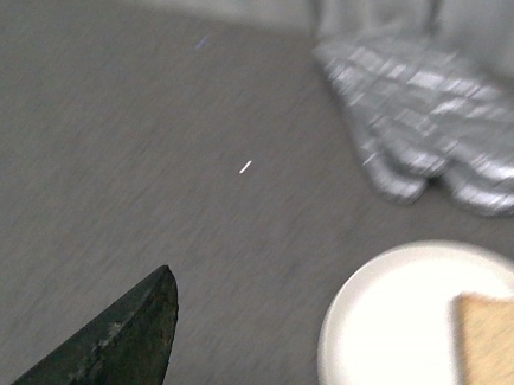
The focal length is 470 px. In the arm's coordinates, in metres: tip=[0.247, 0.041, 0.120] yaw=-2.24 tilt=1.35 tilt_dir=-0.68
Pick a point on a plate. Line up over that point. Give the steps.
Plate: pixel (398, 351)
Spot straight below the gripper: below the picture
Gap right in the picture ≈ 0.061 m
Gap up in the picture ≈ 0.111 m
Picture right, in the arm's axes = (cos(yaw), sin(yaw)) = (cos(-2.24), sin(-2.24)) = (-0.620, -0.784)
Picture up, in the arm's axes = (-sin(yaw), cos(yaw)) = (0.784, -0.620)
Move = gap right × picture right + gap up × picture up = 0.061 × (-0.620, -0.784) + 0.111 × (0.784, -0.620) = (0.049, -0.117) m
Target = tip + move = (0.247, 0.041) + (0.049, -0.117) = (0.296, -0.076) m
Distance to move = √(0.049² + (-0.117)²) = 0.127 m
Lined up to begin with (within 0.02 m)? 0.127 ≥ 0.02, so no
